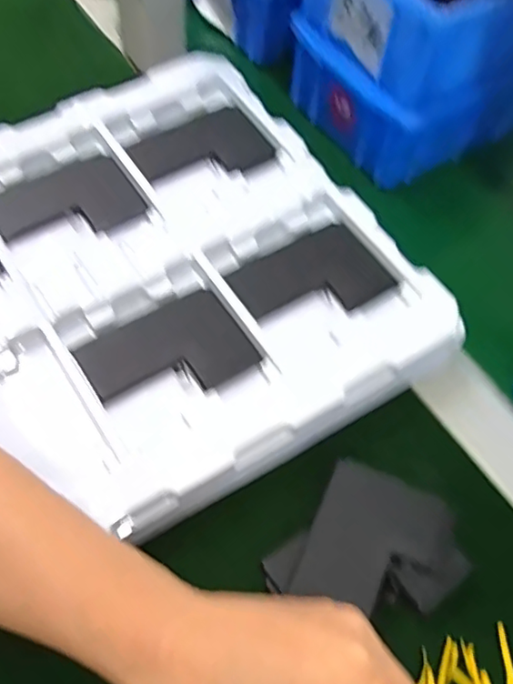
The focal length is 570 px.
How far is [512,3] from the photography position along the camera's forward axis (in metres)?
0.377

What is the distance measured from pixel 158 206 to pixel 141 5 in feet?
0.565

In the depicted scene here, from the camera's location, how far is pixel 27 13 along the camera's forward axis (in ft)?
1.822

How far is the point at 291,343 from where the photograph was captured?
1.102ft

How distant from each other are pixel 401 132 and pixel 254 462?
0.252 m

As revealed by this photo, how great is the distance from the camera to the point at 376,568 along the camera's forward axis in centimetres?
27.1

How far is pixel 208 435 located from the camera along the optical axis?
0.961ft

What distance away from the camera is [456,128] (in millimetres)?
441

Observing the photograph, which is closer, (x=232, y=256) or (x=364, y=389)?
(x=364, y=389)

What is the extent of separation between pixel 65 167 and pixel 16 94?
195mm

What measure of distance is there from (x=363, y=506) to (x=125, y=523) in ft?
0.395

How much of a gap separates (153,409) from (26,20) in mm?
436

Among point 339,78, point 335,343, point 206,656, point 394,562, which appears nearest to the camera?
point 206,656

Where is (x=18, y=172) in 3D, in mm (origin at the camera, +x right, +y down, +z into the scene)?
(-156, -106, 386)

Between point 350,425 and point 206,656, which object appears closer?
point 206,656

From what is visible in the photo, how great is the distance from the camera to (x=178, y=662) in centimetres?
18.4

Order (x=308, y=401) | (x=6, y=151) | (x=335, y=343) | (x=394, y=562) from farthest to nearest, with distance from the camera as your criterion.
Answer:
(x=6, y=151), (x=335, y=343), (x=308, y=401), (x=394, y=562)

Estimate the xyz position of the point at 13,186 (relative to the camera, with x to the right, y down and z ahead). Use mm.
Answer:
(-160, -97, 385)

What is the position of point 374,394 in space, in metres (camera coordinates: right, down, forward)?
(0.066, 0.033, 0.329)

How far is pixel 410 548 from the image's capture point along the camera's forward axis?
27.8cm

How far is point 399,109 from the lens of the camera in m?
0.401

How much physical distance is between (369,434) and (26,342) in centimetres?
20.5

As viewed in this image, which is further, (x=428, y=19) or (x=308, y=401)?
(x=428, y=19)
